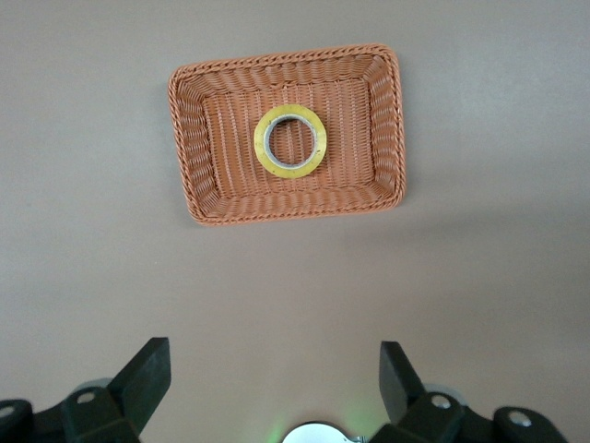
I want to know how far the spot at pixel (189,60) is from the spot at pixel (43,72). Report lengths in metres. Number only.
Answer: 0.245
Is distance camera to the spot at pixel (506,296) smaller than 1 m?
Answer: Yes
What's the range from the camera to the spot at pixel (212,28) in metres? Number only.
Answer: 0.566
